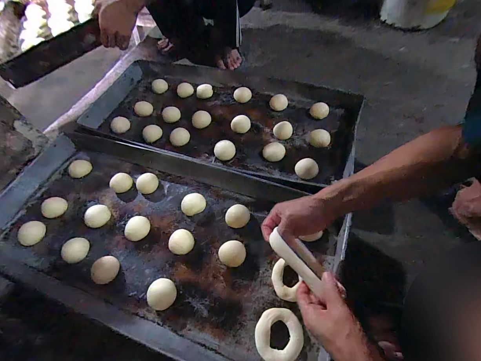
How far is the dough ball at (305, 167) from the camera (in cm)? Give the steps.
Edges: (294, 168), (318, 168)
True span ≈ 6.5 cm
Span in pixels = 318 - 294 = 24 px
Focal length ≈ 240 px
Distance = focal length × true span / span in pixels = 240 × 6.5 / 24 = 65.0 cm
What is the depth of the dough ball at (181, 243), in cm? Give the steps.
Edges: (168, 241), (194, 241)
True span ≈ 6.1 cm
Span in pixels = 194 - 168 = 26 px
Distance = focal length × true span / span in pixels = 240 × 6.1 / 26 = 56.3 cm
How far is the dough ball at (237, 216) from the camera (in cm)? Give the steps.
Edges: (225, 216), (250, 216)
True span ≈ 6.0 cm
Span in pixels = 250 - 225 = 25 px
Distance = focal length × true span / span in pixels = 240 × 6.0 / 25 = 57.6 cm
